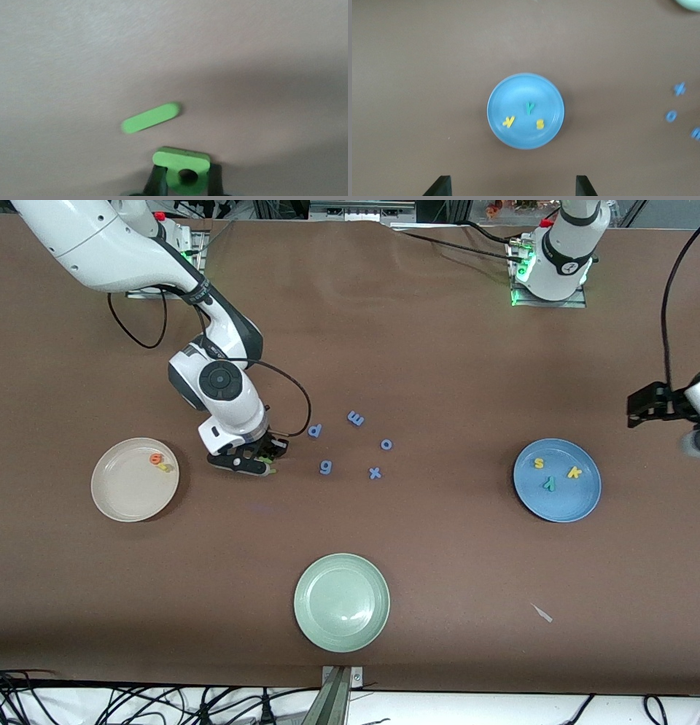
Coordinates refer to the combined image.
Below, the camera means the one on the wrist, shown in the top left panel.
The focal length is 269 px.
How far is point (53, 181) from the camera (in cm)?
16.3
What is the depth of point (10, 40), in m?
0.154
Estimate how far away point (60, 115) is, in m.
0.158
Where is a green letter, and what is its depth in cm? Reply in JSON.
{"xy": [182, 167], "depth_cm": 15.0}
